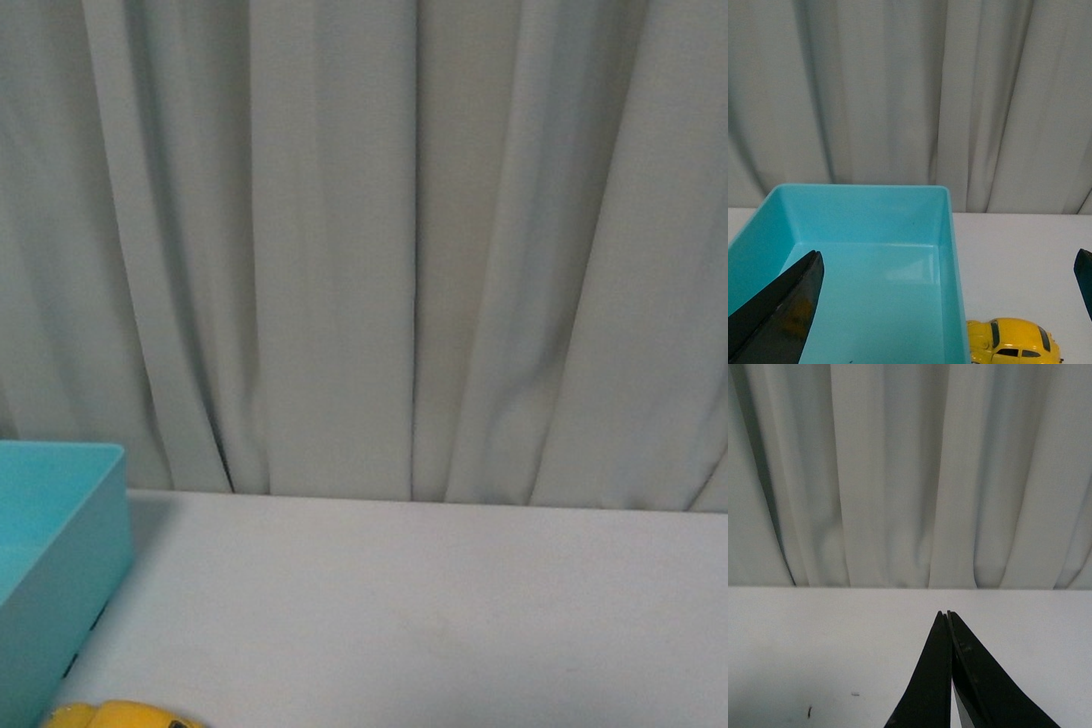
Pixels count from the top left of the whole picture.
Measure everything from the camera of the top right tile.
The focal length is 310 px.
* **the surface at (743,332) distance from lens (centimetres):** 6.5
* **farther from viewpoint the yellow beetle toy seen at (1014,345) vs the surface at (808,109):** surface at (808,109)
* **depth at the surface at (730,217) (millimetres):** 538
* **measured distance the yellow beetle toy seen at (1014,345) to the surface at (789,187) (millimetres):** 332
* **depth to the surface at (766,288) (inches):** 3.1
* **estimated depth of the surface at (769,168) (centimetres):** 52.1
